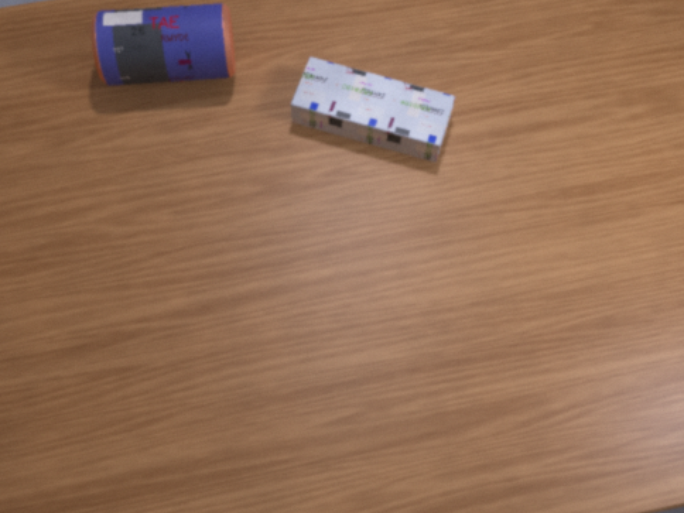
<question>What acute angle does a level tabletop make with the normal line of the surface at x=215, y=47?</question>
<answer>Roughly 43°.</answer>
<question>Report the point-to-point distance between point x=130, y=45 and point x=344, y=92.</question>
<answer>Roughly 0.194m.</answer>
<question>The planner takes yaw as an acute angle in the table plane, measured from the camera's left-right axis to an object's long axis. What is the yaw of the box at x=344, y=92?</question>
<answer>Roughly 18°.</answer>
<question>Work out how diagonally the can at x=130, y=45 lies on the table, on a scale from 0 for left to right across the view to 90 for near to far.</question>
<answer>Roughly 5°.</answer>
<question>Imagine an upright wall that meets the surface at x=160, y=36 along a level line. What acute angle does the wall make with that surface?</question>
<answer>Roughly 65°.</answer>
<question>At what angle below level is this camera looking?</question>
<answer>Roughly 66°.</answer>
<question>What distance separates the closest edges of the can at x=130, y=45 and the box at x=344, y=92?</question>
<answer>Roughly 0.062m.</answer>
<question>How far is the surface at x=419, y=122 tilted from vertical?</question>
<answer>Roughly 90°.</answer>
